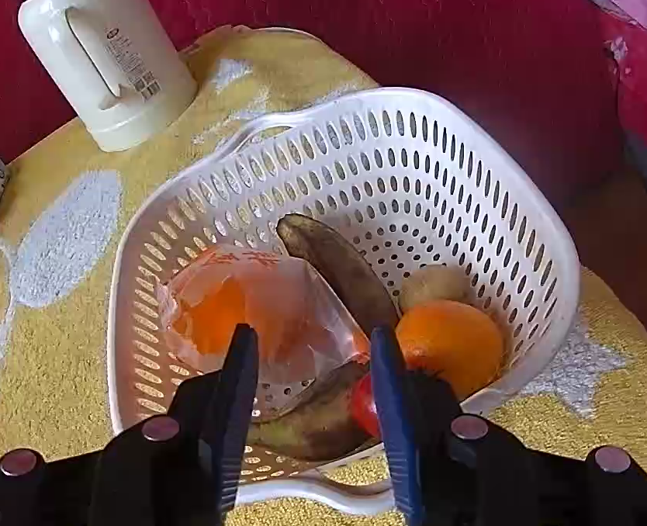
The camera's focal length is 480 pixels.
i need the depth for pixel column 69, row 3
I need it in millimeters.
Pixel column 69, row 3 sits about 323 mm away.
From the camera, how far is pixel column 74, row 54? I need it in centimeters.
Looks like 34.7 cm.
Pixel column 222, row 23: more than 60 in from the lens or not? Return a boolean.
False
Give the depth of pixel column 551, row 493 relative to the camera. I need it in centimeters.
That's 7.1 cm.
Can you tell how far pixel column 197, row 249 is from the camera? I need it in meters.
Its depth is about 0.244 m.
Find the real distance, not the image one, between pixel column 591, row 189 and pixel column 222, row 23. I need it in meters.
Straight line: 0.962 m.
